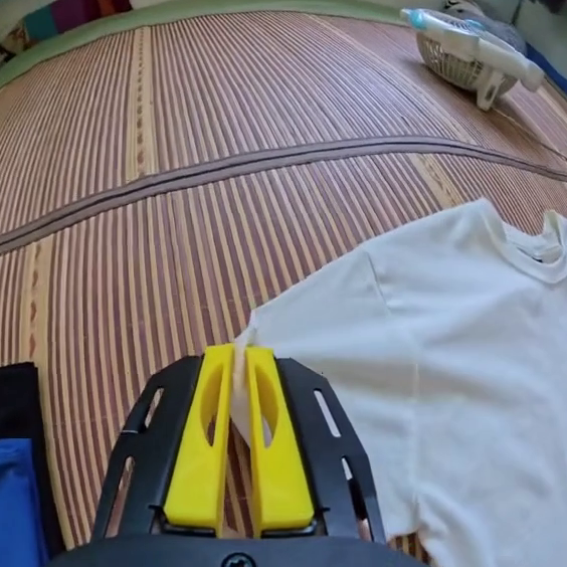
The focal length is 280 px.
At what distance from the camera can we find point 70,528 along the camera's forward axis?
0.120 metres

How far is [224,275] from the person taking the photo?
23.4cm

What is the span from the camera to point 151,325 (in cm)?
20.8

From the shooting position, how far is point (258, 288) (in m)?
0.235

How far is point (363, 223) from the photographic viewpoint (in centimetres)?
27.8

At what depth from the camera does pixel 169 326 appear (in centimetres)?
21.0

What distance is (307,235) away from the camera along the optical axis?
262mm

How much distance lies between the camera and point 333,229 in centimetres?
26.9

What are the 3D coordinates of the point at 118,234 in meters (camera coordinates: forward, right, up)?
(0.247, -0.157, 0.055)

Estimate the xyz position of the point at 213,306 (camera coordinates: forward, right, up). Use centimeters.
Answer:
(22.1, -5.5, -1.7)

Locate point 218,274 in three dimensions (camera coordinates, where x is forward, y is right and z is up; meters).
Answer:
(0.234, -0.054, 0.008)

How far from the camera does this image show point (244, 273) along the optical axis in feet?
0.778
